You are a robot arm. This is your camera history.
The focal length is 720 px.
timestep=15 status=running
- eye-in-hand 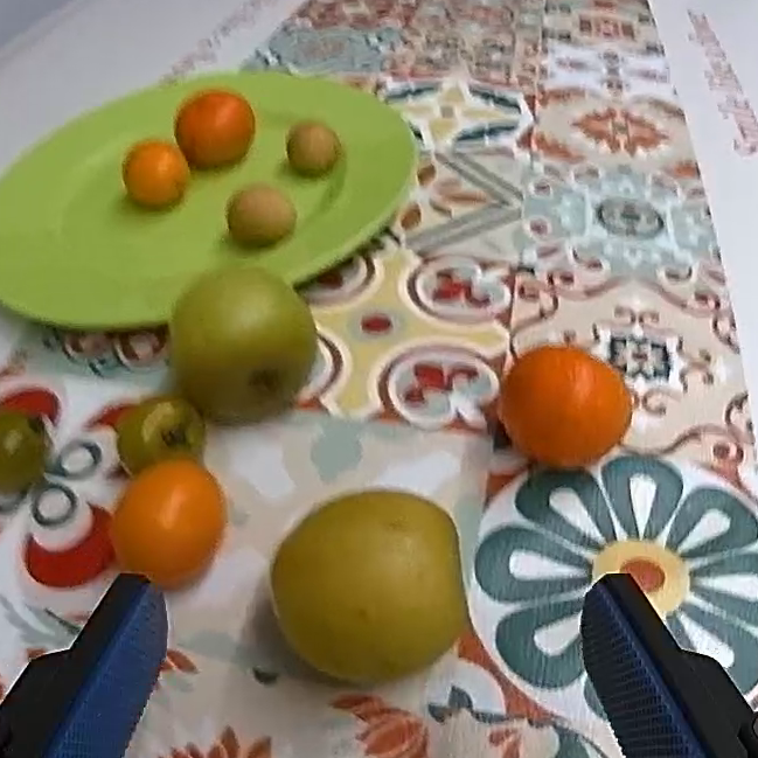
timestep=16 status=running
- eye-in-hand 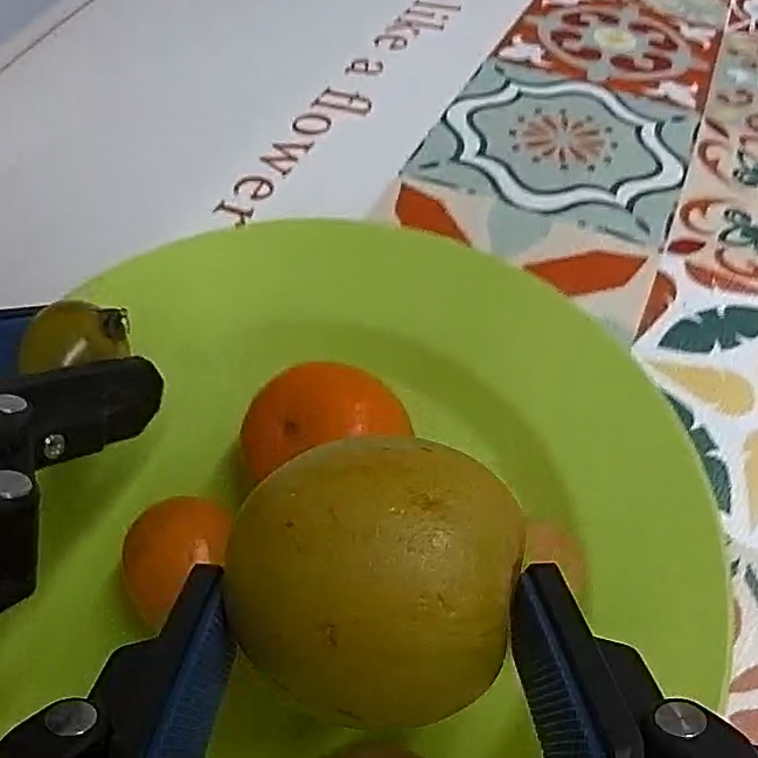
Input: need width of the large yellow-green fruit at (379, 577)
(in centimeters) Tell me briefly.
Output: Just about 4.3 cm.
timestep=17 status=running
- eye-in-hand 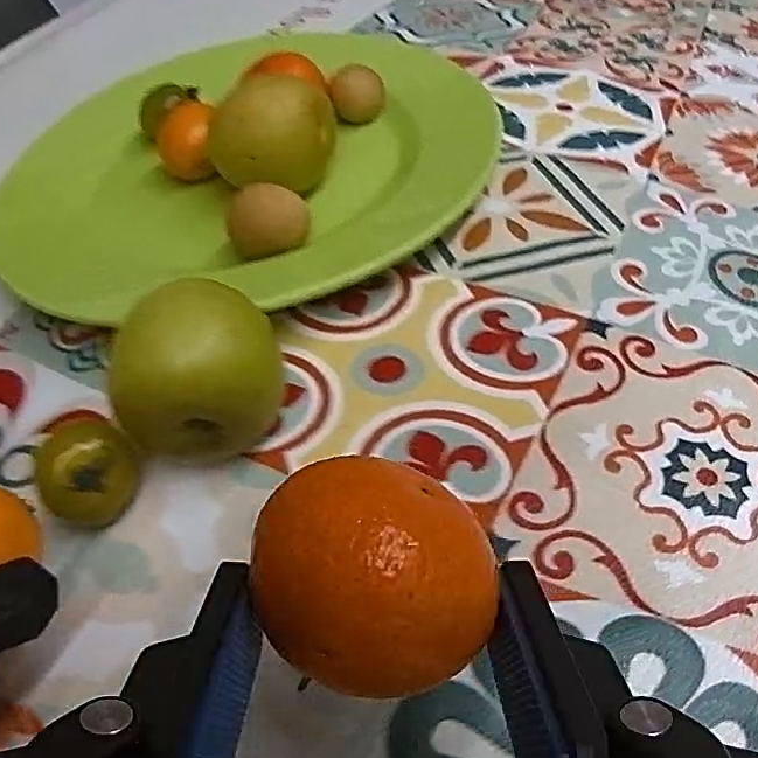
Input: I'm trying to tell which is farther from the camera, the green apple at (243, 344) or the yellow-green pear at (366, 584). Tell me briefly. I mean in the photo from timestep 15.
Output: My answer is the green apple.
